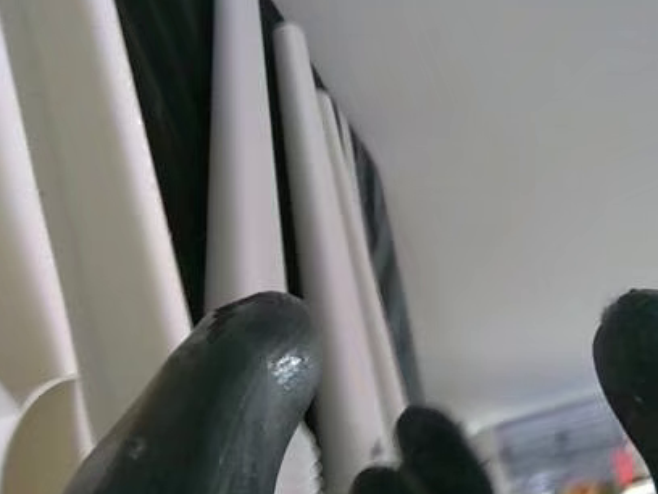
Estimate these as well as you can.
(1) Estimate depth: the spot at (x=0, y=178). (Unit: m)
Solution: Maybe 0.188 m.
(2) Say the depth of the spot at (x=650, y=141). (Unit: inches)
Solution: It's roughly 31.1 in from the lens.
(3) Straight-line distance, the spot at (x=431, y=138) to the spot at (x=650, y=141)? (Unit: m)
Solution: Just about 0.280 m.
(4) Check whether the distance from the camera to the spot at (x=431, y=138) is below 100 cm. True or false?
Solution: true
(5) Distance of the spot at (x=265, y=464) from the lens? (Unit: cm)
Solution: Around 7.7 cm.
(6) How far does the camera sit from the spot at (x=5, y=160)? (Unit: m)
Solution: Depth: 0.192 m.
